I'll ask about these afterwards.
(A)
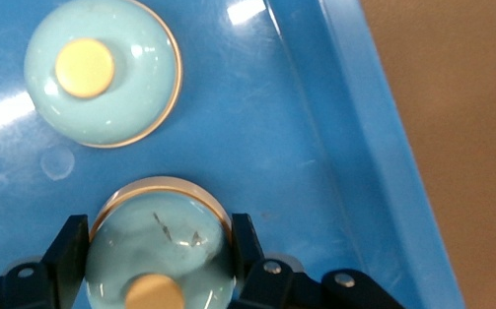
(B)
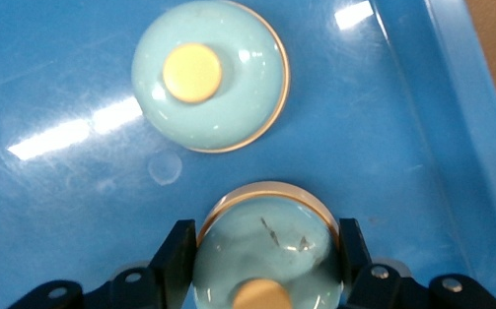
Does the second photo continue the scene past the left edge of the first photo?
yes
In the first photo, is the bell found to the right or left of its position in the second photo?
left
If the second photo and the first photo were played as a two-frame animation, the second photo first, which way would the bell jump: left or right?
left
